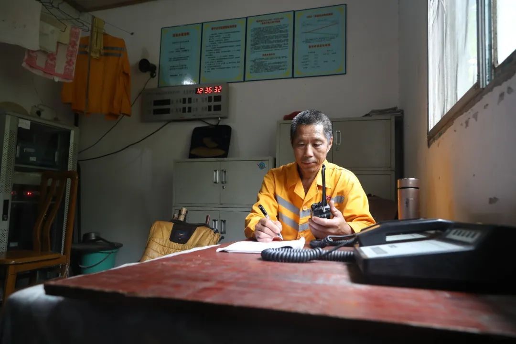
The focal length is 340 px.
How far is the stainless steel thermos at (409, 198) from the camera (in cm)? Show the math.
Opposite edges: (408, 177), (408, 219)
True size across the line of sight: about 16.4 cm
Size in pixels = 219 - 177 = 42 px
Distance = focal length * true size / size in pixels = 340 * 16.4 / 42 = 132.8 cm
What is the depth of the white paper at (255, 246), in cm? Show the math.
Opposite edges: (216, 249), (304, 244)
True size across the line of sight: about 27.7 cm
Size in pixels = sqrt((304 - 216)^2 + (249 - 244)^2) = 88 px
Distance = focal length * true size / size in pixels = 340 * 27.7 / 88 = 107.0 cm
